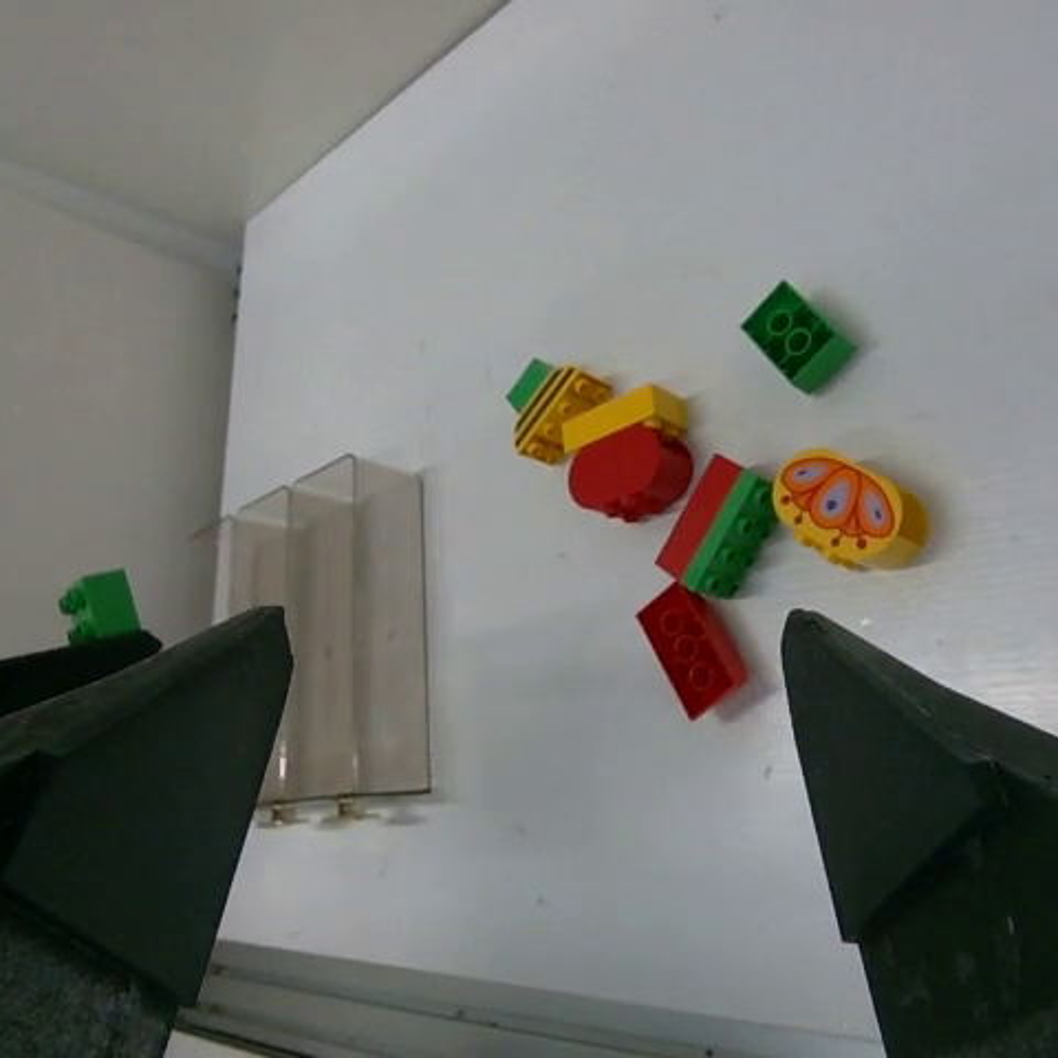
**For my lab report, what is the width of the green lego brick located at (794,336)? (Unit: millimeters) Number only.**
33

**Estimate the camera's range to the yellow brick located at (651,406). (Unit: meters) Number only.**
0.456

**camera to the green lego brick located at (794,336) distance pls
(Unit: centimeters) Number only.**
41.9

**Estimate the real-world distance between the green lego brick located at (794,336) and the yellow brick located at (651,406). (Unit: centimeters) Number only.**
8.1

